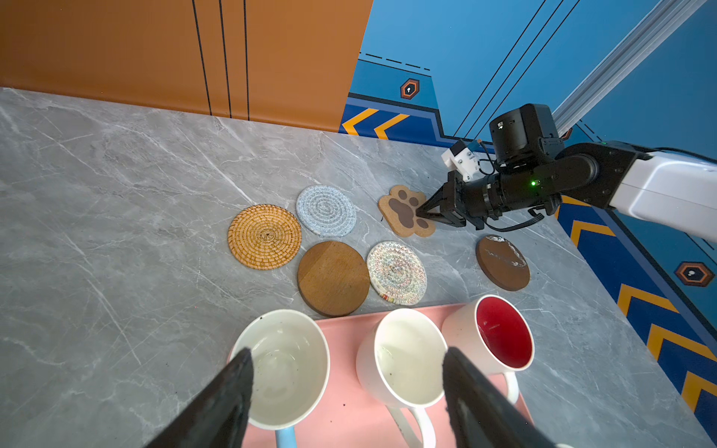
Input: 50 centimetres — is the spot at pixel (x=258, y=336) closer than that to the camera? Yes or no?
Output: yes
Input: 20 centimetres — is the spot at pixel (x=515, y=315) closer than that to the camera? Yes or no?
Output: no
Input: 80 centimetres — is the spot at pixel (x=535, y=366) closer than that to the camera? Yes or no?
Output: yes
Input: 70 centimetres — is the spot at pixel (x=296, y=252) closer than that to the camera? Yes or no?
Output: yes
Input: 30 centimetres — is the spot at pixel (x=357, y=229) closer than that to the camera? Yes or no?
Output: no
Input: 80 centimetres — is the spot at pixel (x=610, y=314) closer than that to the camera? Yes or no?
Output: yes
